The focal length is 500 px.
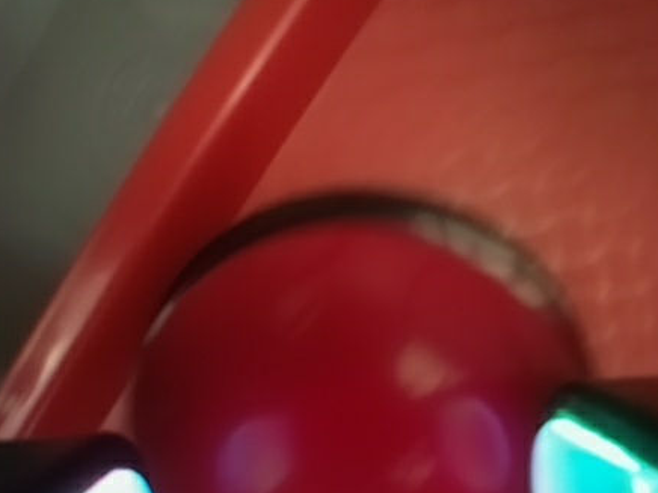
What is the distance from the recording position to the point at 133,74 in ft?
0.400

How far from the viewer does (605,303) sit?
0.326 feet

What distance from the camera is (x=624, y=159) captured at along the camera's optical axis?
100mm

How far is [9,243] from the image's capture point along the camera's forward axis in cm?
12.3

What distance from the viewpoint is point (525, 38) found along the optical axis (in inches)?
4.02

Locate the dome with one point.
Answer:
(350, 430)

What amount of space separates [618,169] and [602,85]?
18 millimetres

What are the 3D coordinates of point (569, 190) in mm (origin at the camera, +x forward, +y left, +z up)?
(101, -49, 12)

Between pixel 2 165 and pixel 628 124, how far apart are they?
0.479ft

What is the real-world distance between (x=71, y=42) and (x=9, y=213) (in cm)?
4.5

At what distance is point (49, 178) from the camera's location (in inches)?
4.84

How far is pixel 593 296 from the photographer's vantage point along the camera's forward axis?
9.9 centimetres

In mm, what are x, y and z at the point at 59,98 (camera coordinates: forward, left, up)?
(124, 66, 37)

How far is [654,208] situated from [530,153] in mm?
28

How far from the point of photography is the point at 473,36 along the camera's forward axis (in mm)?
103
